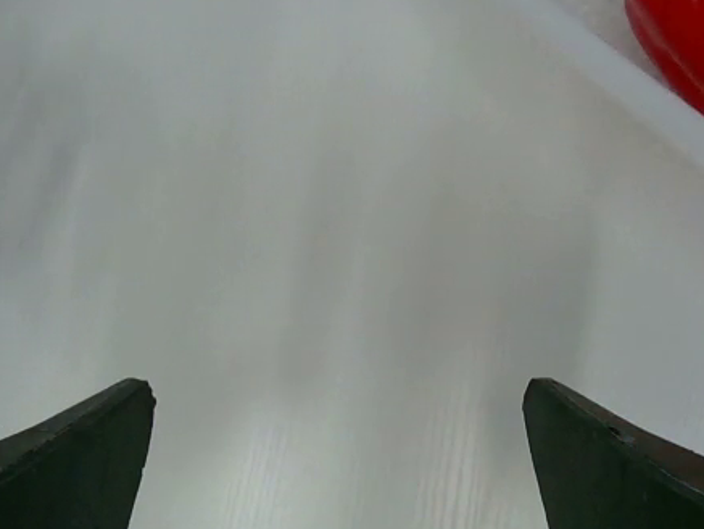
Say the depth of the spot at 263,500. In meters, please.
Looks like 0.358 meters.
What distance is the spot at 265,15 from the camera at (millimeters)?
About 426 millimeters.
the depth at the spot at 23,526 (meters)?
That's 0.087 meters.
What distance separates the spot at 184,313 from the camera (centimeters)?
I'd say 40.3 centimeters.
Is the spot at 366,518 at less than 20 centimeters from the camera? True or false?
false
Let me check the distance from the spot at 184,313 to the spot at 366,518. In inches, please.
Straight line: 6.7 inches.
